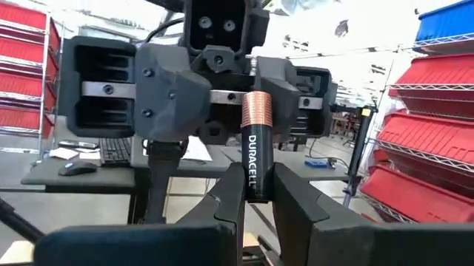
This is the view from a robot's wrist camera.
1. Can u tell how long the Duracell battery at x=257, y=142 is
At full length, the Duracell battery at x=257, y=142 measures close to 1.9 inches.
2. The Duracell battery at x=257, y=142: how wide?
The span of the Duracell battery at x=257, y=142 from edge to edge is 0.5 inches.
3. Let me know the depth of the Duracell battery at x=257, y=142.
The camera depth at the Duracell battery at x=257, y=142 is 3.9 inches.
